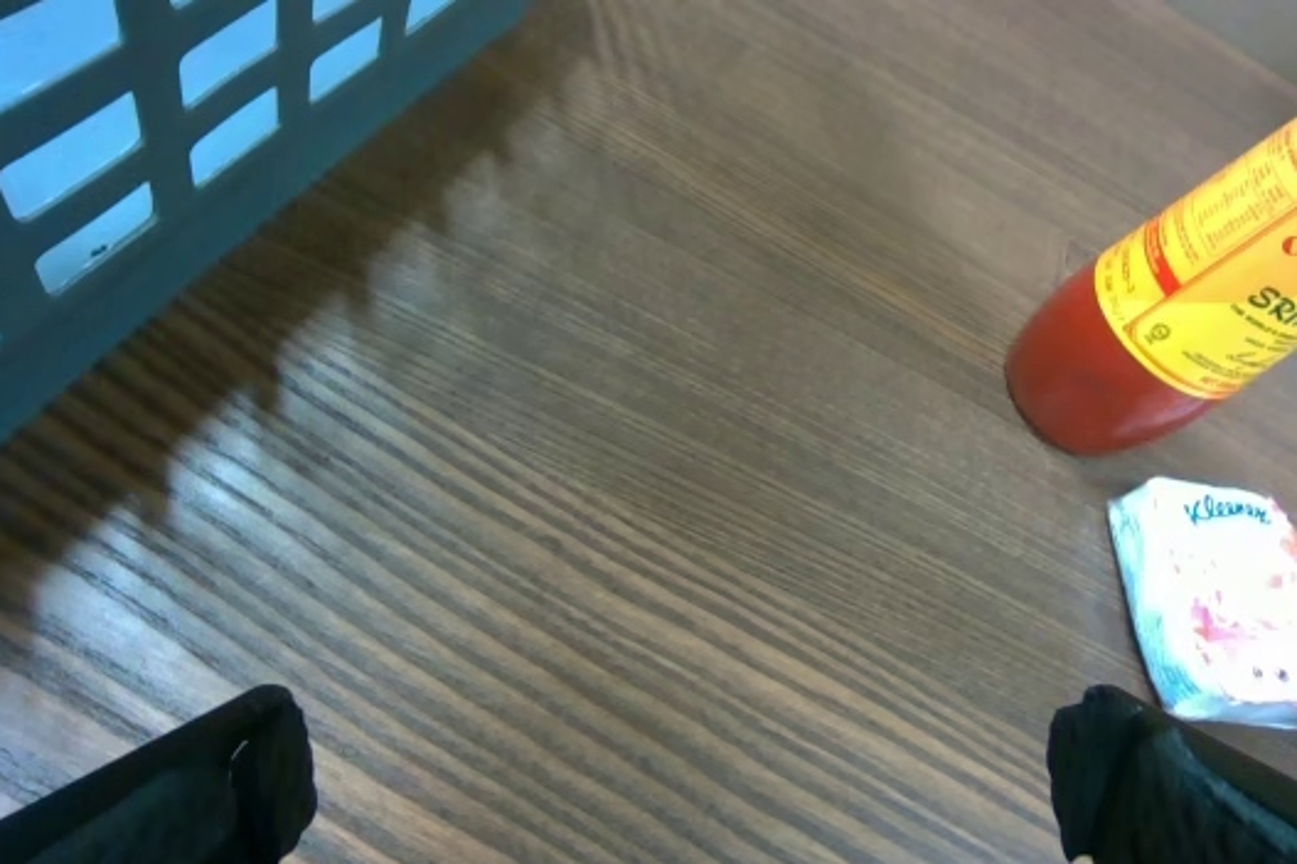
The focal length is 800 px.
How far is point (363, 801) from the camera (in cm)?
16.7
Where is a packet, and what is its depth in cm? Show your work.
Position in the image: (1241, 643)
Opposite edges: (1187, 483), (1267, 724)
Size in pixels = √((1267 − 1187)² + (724 − 483)²) = 254 px
Physical size ≈ 7.5 cm
Depth = focal length × physical size / size in pixels = 800 × 7.5 / 254 = 23.6 cm
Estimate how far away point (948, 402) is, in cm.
27.7
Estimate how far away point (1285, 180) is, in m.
0.200
